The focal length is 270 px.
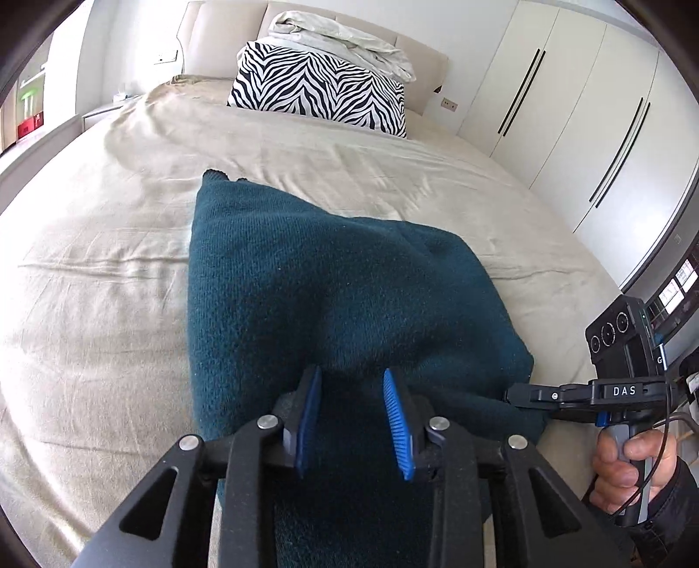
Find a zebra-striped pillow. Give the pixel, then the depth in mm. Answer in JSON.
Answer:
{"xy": [318, 89], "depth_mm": 641}

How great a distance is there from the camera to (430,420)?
0.255 ft

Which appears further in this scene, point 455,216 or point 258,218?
point 455,216

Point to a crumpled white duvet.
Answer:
[344, 42]

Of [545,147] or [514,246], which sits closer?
[514,246]

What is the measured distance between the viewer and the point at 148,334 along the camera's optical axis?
135mm

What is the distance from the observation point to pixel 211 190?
0.197 m

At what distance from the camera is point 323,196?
1.043ft

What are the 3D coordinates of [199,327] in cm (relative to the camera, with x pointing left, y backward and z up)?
(7.4, -11.7, -1.2)

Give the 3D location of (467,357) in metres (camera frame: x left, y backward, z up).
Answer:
(-0.082, -0.171, -0.038)

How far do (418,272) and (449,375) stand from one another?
7.8 centimetres

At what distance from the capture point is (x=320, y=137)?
48.5cm

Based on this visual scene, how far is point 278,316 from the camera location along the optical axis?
131mm

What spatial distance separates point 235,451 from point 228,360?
0.054 m

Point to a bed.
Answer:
(109, 331)

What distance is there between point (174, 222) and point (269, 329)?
0.563 ft

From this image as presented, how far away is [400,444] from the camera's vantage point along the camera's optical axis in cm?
7.5

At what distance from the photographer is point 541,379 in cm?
23.4

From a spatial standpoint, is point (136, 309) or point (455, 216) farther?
point (455, 216)

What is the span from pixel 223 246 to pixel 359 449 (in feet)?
0.447

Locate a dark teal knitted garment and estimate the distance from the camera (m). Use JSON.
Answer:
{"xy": [331, 297], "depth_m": 0.153}
